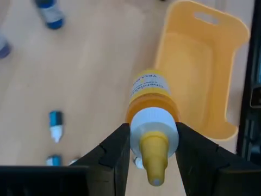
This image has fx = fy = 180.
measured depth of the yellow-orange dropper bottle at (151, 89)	12.4 centimetres
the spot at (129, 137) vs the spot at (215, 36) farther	the spot at (215, 36)
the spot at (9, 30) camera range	30.1 centimetres
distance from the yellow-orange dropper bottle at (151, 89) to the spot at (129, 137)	4.6 centimetres
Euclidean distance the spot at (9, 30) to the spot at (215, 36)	36.9 centimetres
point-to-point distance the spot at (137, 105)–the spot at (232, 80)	33.7 centimetres
